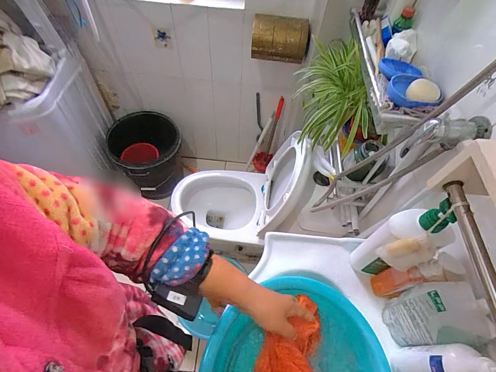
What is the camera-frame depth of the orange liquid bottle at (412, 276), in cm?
51.0
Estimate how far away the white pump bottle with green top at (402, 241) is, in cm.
50.5
